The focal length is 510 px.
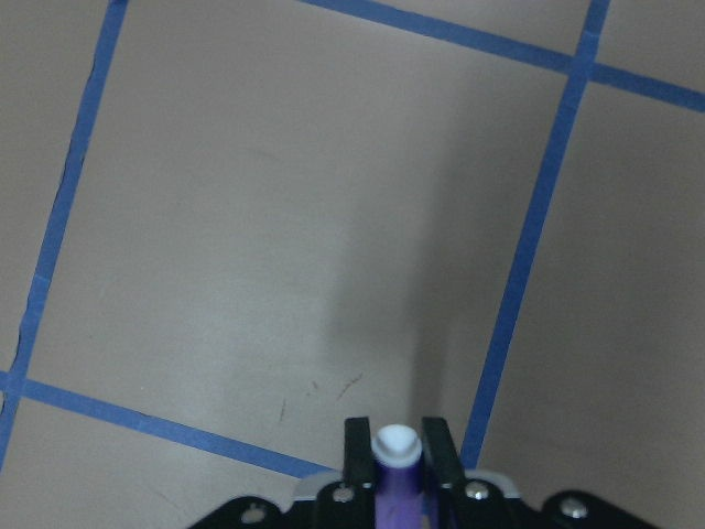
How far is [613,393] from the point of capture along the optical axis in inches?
10.46

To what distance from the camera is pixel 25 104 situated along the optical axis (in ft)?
0.89

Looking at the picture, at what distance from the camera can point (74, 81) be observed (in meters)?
0.27

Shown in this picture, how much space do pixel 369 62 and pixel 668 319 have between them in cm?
20.5

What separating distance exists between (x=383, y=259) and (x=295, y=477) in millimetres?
124

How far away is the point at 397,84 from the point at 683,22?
0.496 feet

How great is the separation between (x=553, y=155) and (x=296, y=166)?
0.437ft

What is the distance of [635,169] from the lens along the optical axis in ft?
0.87

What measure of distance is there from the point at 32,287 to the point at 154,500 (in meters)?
0.13

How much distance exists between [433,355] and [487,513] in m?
0.16

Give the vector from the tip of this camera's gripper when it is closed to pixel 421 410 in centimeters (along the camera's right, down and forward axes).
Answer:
(2.2, 1.8, 10.8)

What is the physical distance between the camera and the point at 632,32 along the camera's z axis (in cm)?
26.3

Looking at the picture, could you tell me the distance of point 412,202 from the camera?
26.7 centimetres

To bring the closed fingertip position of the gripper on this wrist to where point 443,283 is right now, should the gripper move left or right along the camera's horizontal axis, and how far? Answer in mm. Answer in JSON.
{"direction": "right", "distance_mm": 33}

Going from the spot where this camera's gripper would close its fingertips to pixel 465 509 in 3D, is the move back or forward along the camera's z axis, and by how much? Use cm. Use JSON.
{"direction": "back", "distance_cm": 5.4}

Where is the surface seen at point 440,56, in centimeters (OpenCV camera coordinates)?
(4.4, -10.9, 26.5)

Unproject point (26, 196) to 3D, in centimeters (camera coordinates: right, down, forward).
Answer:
(-17.5, -3.7, 27.1)

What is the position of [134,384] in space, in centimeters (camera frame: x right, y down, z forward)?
(-11.7, 6.2, 27.1)

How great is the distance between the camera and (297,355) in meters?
0.27

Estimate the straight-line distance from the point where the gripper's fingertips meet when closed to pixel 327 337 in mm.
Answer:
113

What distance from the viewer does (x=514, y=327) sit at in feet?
0.87

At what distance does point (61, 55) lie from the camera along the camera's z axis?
269mm
